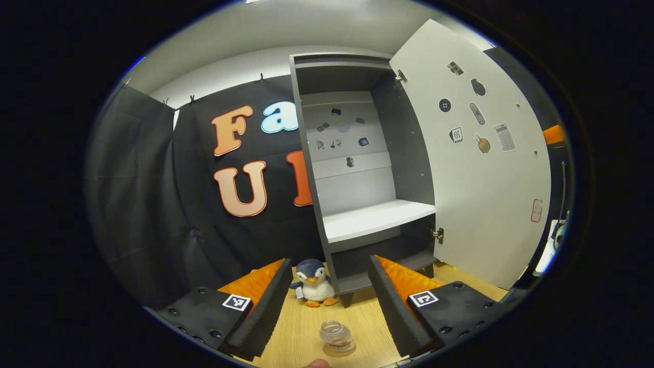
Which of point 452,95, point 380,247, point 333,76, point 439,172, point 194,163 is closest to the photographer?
point 452,95

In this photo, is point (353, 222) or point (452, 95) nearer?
point (452, 95)

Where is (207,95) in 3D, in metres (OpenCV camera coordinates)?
(-0.872, -0.736, 0.740)

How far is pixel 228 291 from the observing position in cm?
7.3

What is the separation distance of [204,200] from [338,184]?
2.713 ft

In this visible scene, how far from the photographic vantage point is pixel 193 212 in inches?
28.41

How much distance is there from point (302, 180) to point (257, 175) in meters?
0.250

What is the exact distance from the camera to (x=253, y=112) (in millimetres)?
831

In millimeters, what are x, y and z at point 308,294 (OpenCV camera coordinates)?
(-77, 439, 475)

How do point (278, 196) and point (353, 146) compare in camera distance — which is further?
point (278, 196)

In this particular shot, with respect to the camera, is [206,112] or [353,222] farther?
[206,112]

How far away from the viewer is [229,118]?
31.34 inches

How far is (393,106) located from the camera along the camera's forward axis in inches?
22.11

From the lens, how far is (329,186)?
27.18 inches

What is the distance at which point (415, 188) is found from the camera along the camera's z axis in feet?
1.873

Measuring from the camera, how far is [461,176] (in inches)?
12.82

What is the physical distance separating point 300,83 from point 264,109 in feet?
1.377

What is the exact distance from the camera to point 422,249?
1.744 ft

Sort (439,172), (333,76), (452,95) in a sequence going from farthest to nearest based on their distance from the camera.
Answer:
(333,76)
(439,172)
(452,95)

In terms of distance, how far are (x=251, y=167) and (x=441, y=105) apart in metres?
0.899

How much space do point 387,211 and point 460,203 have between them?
263 millimetres

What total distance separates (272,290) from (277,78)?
1.252 m

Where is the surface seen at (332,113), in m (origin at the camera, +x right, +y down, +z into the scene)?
(0.012, -0.385, 0.696)
